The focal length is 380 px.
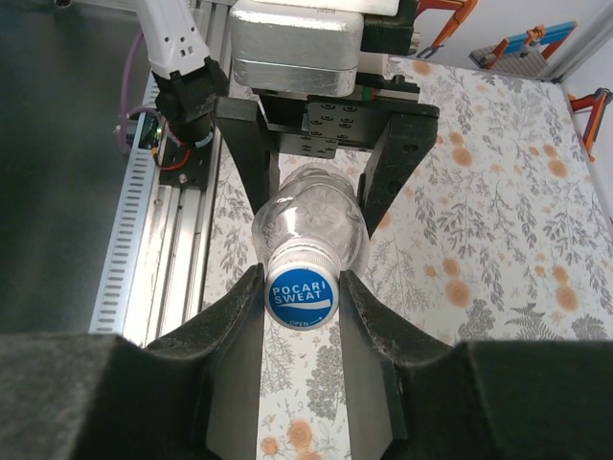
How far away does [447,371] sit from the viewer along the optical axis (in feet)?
0.11

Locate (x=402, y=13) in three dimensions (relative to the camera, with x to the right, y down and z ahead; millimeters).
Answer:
(29, -66, 116)

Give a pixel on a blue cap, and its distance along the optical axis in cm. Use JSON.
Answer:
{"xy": [301, 297], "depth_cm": 14.2}

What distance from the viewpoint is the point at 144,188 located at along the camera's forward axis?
556mm

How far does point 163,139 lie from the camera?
59.0cm

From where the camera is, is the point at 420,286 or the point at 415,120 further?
the point at 420,286

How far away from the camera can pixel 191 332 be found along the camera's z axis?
83 millimetres

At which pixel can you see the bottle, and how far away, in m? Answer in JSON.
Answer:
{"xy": [310, 218], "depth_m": 0.177}

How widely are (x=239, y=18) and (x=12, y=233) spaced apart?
54.1cm

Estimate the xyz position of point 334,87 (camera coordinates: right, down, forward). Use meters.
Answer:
(0.009, -0.047, 0.126)

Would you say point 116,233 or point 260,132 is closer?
point 260,132

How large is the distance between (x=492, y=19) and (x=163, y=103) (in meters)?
0.68

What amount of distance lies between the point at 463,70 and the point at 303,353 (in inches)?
26.21

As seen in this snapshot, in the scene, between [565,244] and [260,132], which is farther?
[565,244]

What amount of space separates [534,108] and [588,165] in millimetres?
155

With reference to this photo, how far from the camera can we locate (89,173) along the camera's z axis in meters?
0.55

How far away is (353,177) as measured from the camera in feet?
2.06

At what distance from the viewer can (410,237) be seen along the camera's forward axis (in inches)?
23.80

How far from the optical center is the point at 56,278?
0.48 metres
